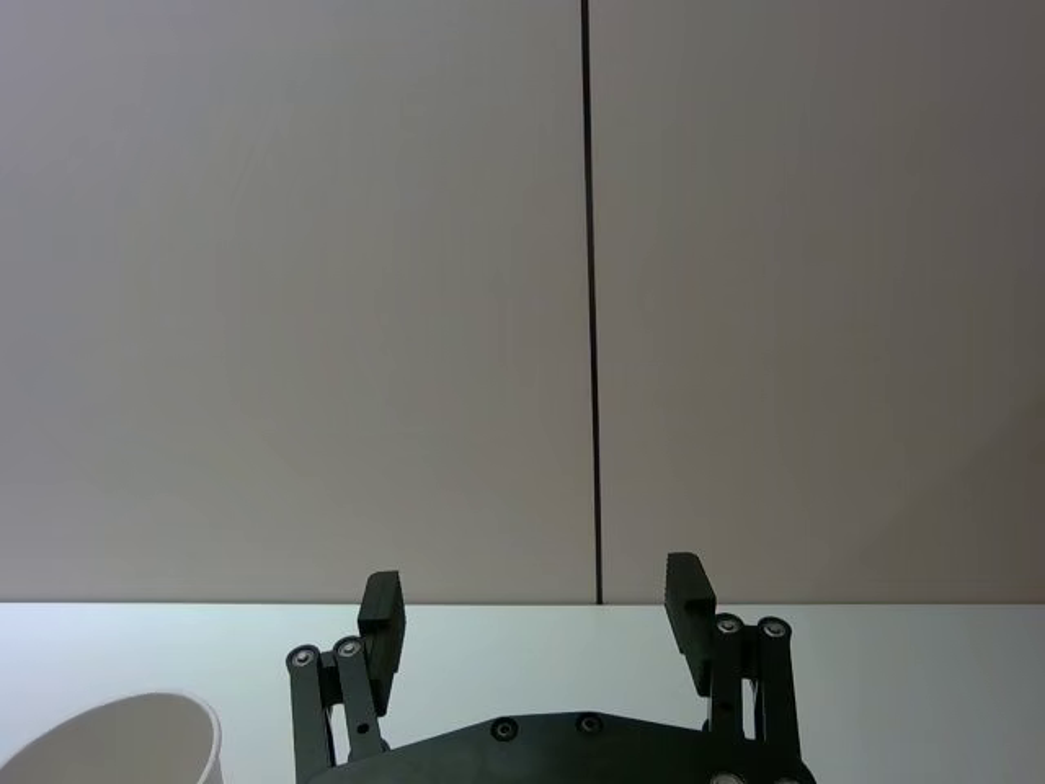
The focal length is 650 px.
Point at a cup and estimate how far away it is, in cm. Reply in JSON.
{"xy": [160, 735], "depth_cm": 28.7}
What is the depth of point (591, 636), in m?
0.461
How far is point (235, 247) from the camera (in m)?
0.419
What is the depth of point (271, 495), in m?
0.487
